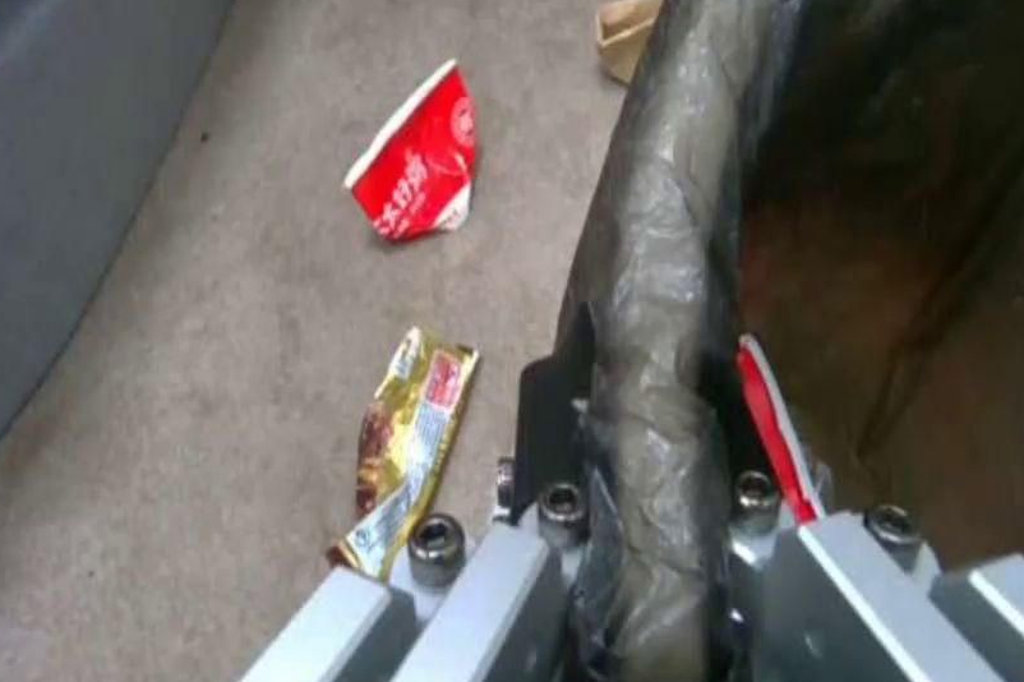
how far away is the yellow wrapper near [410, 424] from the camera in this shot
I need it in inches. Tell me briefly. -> The camera is separated from the yellow wrapper near [410, 424] by 20.0 in.
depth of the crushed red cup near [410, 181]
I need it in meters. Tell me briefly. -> The crushed red cup near [410, 181] appears at a camera distance of 0.622 m.
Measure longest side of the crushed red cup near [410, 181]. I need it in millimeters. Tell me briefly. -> The estimate for the length of the crushed red cup near [410, 181] is 146 mm.
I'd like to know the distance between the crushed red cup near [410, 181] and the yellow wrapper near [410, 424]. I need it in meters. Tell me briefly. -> From the crushed red cup near [410, 181] to the yellow wrapper near [410, 424] it is 0.209 m.
